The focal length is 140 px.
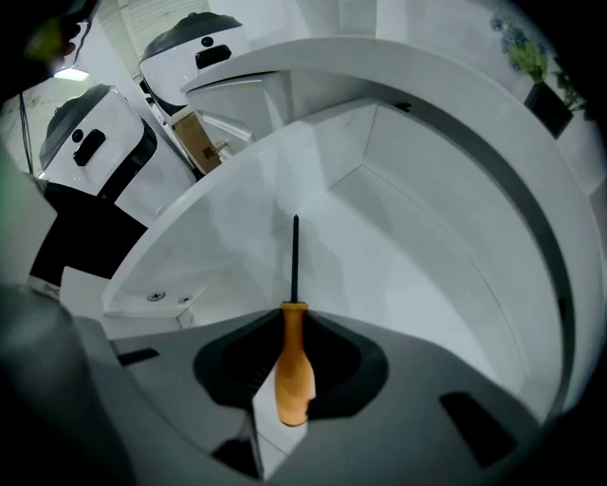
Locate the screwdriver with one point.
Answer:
[294,375]

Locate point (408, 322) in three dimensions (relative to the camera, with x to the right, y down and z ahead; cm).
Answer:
(10.4, 7.5, 10.5)

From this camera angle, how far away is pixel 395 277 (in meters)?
0.121

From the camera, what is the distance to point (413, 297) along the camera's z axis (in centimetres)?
11.1

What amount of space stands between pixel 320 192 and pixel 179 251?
0.476 feet

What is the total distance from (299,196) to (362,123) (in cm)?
10.1

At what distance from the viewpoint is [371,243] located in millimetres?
135

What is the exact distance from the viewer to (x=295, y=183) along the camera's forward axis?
0.122 metres

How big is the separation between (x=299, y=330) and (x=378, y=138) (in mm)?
210

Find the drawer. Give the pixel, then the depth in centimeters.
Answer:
(428, 276), 11.4 centimeters

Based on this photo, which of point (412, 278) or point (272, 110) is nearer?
point (272, 110)

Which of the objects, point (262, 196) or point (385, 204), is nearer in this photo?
point (262, 196)

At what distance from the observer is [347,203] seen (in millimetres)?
153

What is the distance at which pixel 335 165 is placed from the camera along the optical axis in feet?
0.453

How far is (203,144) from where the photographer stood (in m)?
0.395

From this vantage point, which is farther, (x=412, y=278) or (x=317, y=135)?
(x=412, y=278)

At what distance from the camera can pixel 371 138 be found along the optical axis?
5.30 inches

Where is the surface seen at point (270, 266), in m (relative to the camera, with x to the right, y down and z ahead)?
(-0.027, 0.024, 0.139)

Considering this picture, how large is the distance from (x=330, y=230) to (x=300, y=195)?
0.155 feet
